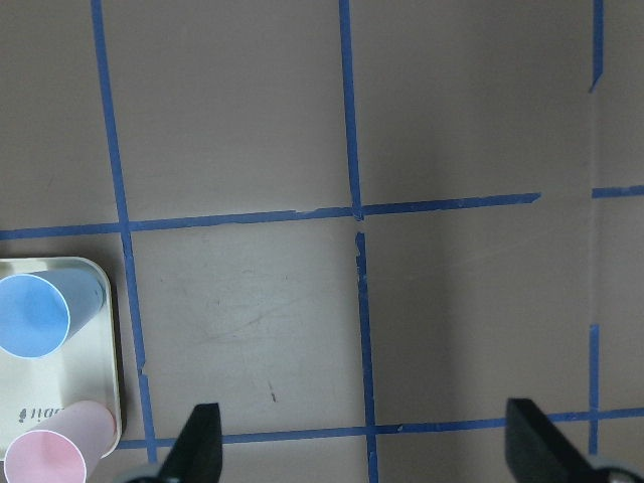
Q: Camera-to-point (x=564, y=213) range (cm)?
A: 47.5 centimeters
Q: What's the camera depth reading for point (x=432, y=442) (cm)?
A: 50.9 centimeters
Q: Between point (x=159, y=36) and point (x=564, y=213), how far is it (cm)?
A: 44.1 centimeters
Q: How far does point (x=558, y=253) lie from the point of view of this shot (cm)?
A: 48.0 centimeters
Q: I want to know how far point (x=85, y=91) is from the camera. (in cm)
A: 46.4 centimeters
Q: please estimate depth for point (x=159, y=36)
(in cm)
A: 45.6 centimeters
